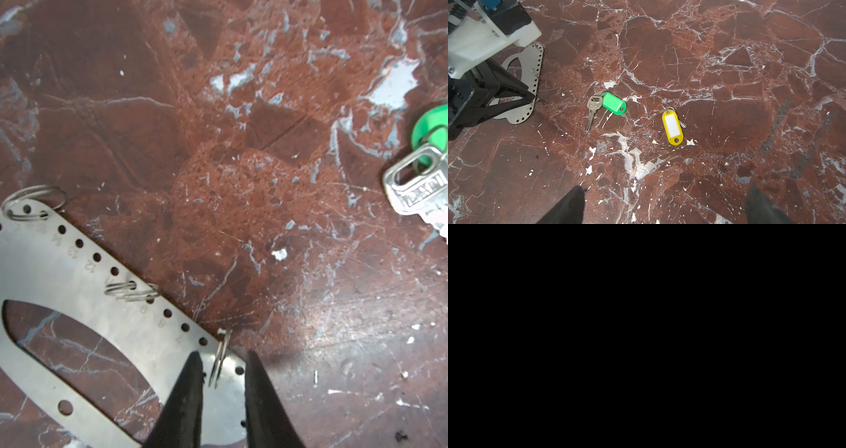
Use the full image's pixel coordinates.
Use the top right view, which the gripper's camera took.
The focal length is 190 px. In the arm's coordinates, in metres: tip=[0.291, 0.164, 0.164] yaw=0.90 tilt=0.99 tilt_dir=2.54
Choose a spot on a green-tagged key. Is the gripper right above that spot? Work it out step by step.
Green-tagged key: at (593, 108)
Going straight down, the gripper lands at: (673, 198)
Error right in the image ~ -0.122 m
Error up in the image ~ 0.115 m
Image right, in the arm's axes = (cos(yaw), sin(yaw)) = (cos(0.90), sin(0.90)) = (0.622, 0.783)
Image up, in the arm's axes = (-sin(yaw), cos(yaw)) = (-0.783, 0.622)
Move = error right * image right + error up * image up = -0.122 * (0.622, 0.783) + 0.115 * (-0.783, 0.622) = (-0.166, -0.024) m
Goal = tip + move = (0.291, 0.164) + (-0.166, -0.024) = (0.125, 0.140) m
Length of the move = sqrt((-0.166)**2 + (-0.024)**2) = 0.168 m
Lined up (within 0.02 m)? 0.168 >= 0.02, so no
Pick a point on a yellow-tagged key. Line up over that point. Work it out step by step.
Yellow-tagged key: at (672, 126)
Going straight down, the gripper lands at: (673, 198)
Error right in the image ~ 0.001 m
Error up in the image ~ 0.084 m
Image right, in the arm's axes = (cos(yaw), sin(yaw)) = (cos(0.90), sin(0.90)) = (0.622, 0.783)
Image up, in the arm's axes = (-sin(yaw), cos(yaw)) = (-0.783, 0.622)
Move = error right * image right + error up * image up = 0.001 * (0.622, 0.783) + 0.084 * (-0.783, 0.622) = (-0.065, 0.053) m
Goal = tip + move = (0.291, 0.164) + (-0.065, 0.053) = (0.226, 0.217) m
Length of the move = sqrt((-0.065)**2 + 0.053**2) = 0.084 m
Already lined up (within 0.02 m)? 0.084 >= 0.02, so no
